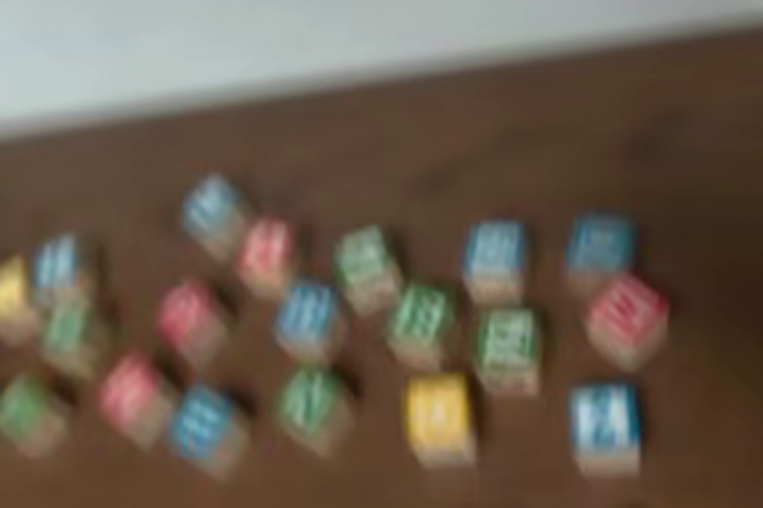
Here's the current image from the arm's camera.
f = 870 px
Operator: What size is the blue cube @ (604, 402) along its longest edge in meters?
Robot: approximately 0.04 metres
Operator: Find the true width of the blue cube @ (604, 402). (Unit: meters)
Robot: approximately 0.03 metres
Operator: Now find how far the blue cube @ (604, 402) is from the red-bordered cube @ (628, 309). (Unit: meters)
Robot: approximately 0.05 metres
